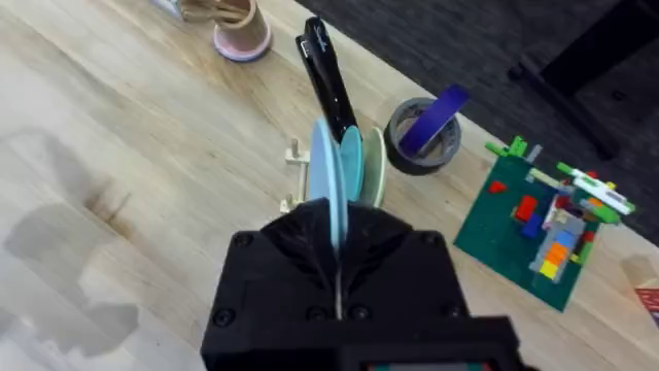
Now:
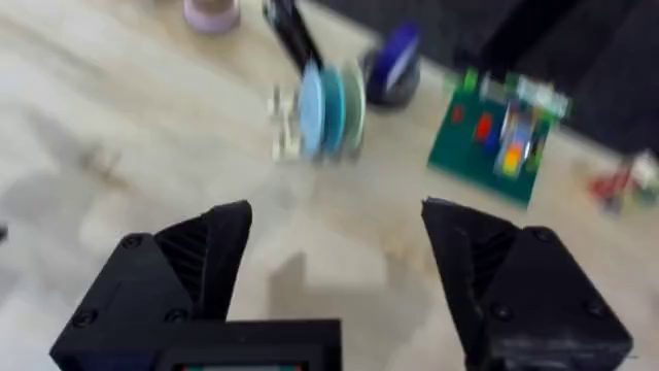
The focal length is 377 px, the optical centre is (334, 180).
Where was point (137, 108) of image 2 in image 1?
[152, 147]
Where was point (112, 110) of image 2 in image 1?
[127, 147]
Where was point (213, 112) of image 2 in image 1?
[229, 160]
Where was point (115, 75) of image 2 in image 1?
[136, 109]
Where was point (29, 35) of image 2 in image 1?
[57, 57]
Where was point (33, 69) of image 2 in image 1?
[56, 94]
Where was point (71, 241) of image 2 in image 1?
[68, 285]
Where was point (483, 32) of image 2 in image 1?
[545, 55]
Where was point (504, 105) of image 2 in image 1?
[552, 189]
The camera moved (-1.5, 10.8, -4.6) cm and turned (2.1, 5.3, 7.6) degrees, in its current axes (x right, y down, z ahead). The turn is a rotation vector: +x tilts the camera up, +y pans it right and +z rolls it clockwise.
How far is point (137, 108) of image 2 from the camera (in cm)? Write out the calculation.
Same point in image 1: (152, 147)
Lens distortion: small
Without the rotation = (152, 147) rotated by (-2.1, -5.3, -7.6) degrees = (105, 187)
Disparity in y = 187 - 108 = 79 px
Pixels from centre = 187 - 180 = 7 px
Depth = (focal length * move down - pixels from centre * move ahead) / disparity = (377 * 10.8 - 7 * (-4.6)) / 79 = (4071.6 - (-32.2)) / 79 = 4103.8 / 79 = 51.9 cm
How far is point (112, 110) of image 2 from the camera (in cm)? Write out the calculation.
Same point in image 1: (127, 147)
Lens distortion: small
Without the rotation = (127, 147) rotated by (-2.1, -5.3, -7.6) degrees = (78, 191)
Disparity in y = 191 - 110 = 81 px
Pixels from centre = 191 - 180 = 11 px
Depth = (focal length * move down - pixels from centre * move ahead) / disparity = (377 * 10.8 - 11 * (-4.6)) / 81 = (4071.6 - (-50.6)) / 81 = 4122.2 / 81 = 50.9 cm
